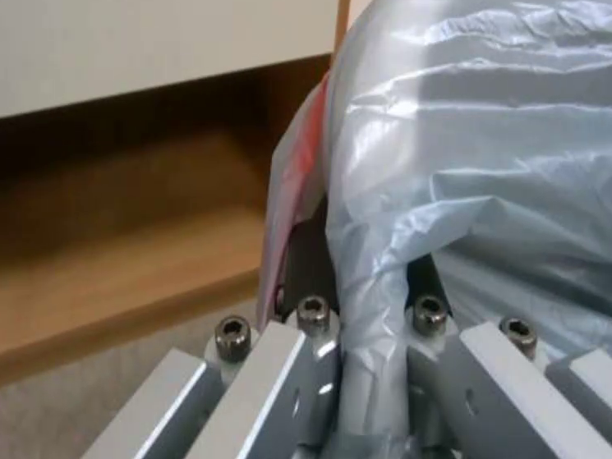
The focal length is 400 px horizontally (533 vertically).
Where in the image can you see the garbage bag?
(508,115)

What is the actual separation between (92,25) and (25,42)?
35mm

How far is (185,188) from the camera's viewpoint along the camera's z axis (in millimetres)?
517

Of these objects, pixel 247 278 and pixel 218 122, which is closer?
pixel 247 278

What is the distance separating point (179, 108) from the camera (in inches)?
23.07

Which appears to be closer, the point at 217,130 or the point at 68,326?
the point at 68,326

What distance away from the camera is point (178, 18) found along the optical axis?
0.24 m

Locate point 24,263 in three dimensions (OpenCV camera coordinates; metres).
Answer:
(-0.314, 0.028, 0.451)

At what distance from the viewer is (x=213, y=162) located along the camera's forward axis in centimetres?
54.1

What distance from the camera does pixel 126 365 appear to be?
0.48m

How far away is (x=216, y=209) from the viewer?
1.660 ft

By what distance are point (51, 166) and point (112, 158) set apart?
2.91 inches

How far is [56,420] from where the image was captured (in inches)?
17.55

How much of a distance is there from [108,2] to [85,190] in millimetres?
334

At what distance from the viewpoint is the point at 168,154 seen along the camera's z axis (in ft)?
1.78

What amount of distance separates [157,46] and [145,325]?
30.6 cm

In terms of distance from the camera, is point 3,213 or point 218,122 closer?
point 3,213

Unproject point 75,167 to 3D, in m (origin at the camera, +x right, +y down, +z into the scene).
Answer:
(-0.297, -0.060, 0.519)
